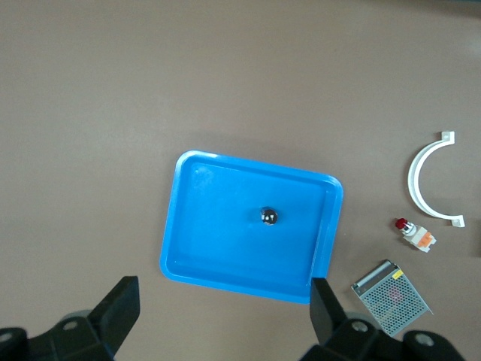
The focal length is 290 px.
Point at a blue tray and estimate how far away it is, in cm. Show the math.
Pixel: (219, 244)
Edges: (168, 212), (333, 242)
Span in the image = √((333 − 168)² + (242 − 212)²) = 168 px
Actual span ≈ 33.5 cm
Depth = focal length × actual span / span in the image = 290 × 33.5 / 168 = 57.8 cm
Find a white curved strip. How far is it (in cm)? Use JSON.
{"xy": [446, 135], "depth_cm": 58.8}
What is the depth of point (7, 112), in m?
0.586
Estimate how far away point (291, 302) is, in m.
0.617
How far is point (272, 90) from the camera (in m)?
0.593
